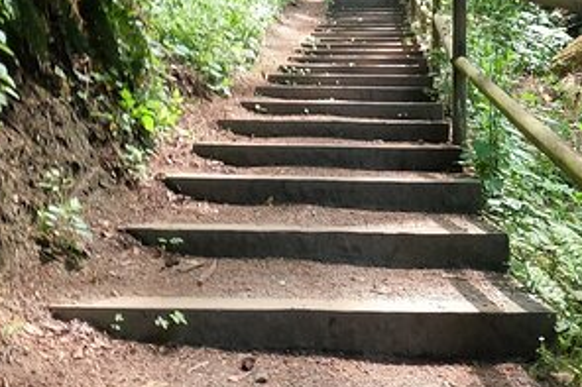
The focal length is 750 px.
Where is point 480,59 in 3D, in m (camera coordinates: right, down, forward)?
(1.19, -0.84, 4.55)

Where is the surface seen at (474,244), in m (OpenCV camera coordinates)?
(0.72, 0.20, 2.92)

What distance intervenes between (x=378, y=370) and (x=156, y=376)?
0.66m

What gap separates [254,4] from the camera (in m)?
7.33

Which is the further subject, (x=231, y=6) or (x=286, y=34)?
(x=286, y=34)

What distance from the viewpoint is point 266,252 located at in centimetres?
302

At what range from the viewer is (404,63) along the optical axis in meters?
6.48

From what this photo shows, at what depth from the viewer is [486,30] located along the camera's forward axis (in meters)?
5.00

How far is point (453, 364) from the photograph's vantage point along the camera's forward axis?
238 cm

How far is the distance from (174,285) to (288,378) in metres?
0.64

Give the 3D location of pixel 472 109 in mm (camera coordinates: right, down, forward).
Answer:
(1044, -484, 4197)

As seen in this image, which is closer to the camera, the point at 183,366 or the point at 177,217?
the point at 183,366

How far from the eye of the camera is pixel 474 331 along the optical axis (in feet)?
7.89

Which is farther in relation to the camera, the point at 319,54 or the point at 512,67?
the point at 319,54

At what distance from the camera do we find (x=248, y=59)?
5900 millimetres

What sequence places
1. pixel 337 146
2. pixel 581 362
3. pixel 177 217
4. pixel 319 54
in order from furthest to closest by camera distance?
pixel 319 54
pixel 337 146
pixel 177 217
pixel 581 362

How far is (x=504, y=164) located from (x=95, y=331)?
6.53ft

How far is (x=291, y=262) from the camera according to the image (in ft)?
9.74

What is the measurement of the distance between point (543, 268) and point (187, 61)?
2.77 meters

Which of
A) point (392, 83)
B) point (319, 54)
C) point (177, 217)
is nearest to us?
point (177, 217)

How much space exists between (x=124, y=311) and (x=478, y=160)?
72.9 inches

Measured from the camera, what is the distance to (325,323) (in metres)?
2.45

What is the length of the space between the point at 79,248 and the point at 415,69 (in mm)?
4011
